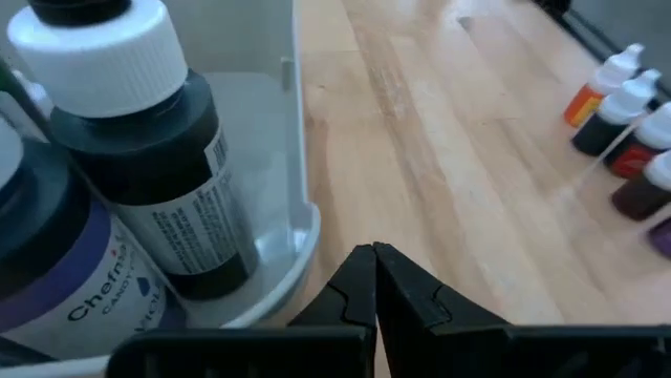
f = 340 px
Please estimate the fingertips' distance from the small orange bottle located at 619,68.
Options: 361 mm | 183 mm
183 mm
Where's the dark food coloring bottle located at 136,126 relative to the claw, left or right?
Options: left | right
left
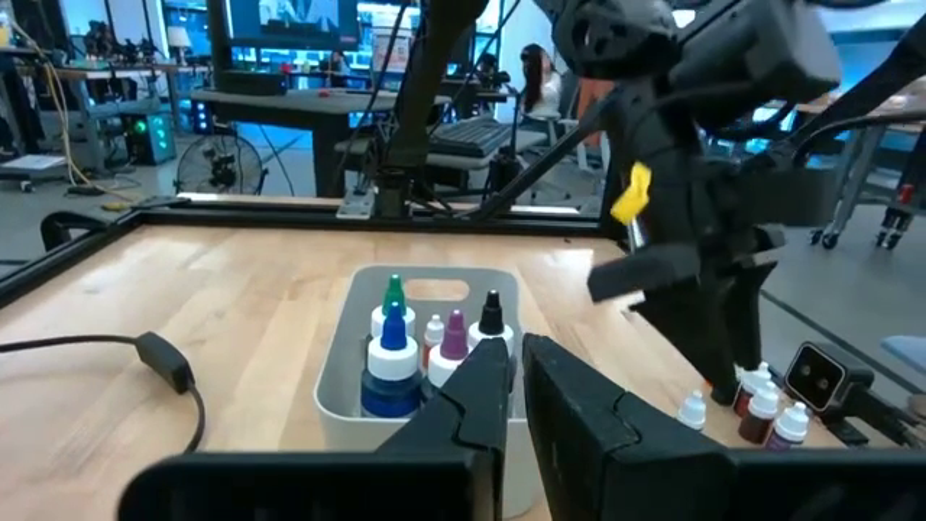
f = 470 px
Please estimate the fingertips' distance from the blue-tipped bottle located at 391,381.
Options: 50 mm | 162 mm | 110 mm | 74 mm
162 mm
